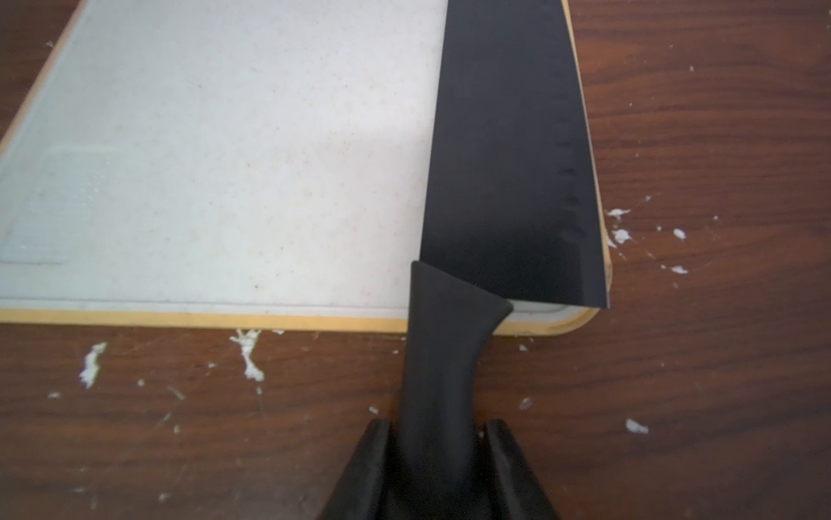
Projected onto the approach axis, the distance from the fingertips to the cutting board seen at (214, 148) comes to eight centimetres.
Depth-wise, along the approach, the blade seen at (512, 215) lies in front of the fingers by five centimetres.
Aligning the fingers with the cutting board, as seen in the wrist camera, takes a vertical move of seven centimetres up.
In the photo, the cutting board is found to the left of the gripper.
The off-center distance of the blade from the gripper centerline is three centimetres right.
